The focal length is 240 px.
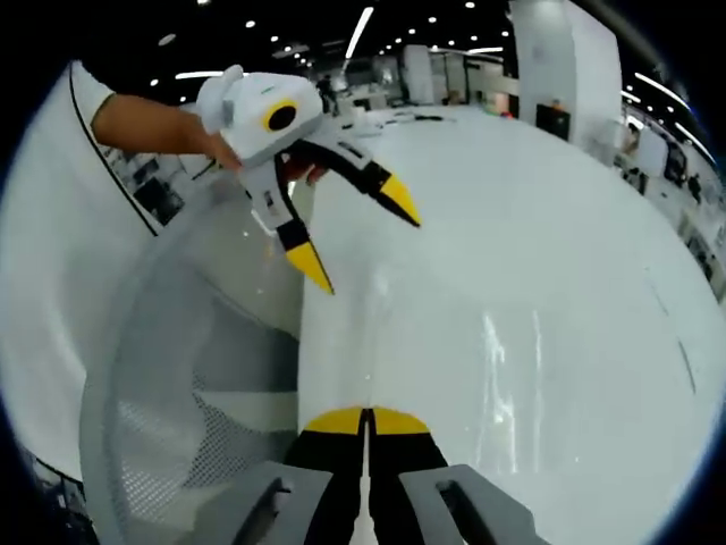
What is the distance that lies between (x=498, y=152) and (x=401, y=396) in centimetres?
58.7

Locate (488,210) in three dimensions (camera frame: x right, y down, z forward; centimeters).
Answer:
(18.1, -10.8, 30.6)

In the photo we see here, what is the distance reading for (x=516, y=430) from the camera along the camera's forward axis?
134mm

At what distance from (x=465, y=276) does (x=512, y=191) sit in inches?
9.44

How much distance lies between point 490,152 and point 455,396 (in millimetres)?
552

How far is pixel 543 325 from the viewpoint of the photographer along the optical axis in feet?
0.572

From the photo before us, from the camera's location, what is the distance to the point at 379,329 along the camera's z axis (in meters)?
0.210

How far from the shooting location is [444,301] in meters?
0.221

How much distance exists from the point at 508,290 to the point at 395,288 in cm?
12.1

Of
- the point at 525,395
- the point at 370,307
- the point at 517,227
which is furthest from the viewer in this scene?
the point at 517,227

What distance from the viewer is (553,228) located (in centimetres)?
27.3

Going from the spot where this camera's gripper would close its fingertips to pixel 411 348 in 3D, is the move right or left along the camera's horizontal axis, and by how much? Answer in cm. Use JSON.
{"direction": "right", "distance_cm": 2.8}

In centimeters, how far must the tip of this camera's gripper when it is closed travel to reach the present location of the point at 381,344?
7.4

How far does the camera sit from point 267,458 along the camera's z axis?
5.67 inches

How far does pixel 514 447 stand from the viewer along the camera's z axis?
12.6cm

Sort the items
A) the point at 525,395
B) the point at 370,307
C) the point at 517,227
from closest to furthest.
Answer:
the point at 525,395 → the point at 370,307 → the point at 517,227

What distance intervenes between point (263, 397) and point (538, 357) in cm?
24.0

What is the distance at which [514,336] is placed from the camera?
17.3 cm

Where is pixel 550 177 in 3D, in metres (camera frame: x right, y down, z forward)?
(0.422, -0.242, 0.380)

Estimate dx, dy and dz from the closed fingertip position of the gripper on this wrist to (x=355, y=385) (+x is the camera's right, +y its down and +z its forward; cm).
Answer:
(-1.8, 2.6, 5.3)

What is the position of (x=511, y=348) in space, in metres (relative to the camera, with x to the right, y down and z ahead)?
(0.123, 0.053, 0.169)

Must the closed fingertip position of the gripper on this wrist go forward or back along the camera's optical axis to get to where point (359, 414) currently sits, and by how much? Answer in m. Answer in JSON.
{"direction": "back", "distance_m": 0.031}

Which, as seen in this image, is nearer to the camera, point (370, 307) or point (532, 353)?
point (532, 353)

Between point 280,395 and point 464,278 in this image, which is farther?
point 464,278

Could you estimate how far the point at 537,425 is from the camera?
0.132 meters

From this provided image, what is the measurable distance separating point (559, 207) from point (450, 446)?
1.380ft

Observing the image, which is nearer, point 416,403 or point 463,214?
point 416,403
